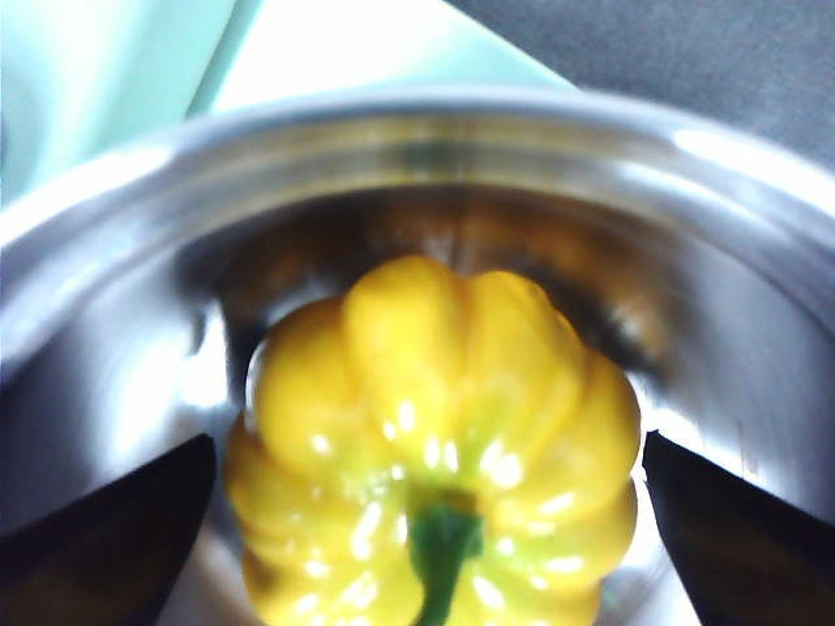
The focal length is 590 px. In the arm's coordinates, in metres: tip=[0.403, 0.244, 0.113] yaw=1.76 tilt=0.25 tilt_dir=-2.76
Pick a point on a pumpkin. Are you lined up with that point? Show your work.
Pumpkin: pixel (436, 504)
Spot straight below the gripper: (432, 452)
Offset right in the image ≈ 0.002 m
Offset up in the image ≈ 0.002 m
Image right, in the arm's axes = (cos(yaw), sin(yaw)) = (cos(1.76), sin(1.76)) = (-0.188, 0.982)
Image up, in the arm's axes = (-sin(yaw), cos(yaw)) = (-0.982, -0.188)
Move = offset right × image right + offset up × image up = 0.002 × (-0.188, 0.982) + 0.002 × (-0.982, -0.188) = (-0.002, 0.002) m
Goal = tip + move = (0.403, 0.244) + (-0.002, 0.002) = (0.401, 0.246) m
Distance to move = √((-0.002)² + 0.002²) = 0.003 m
Lined up (within 0.02 m)? 0.003 < 0.02, so yes
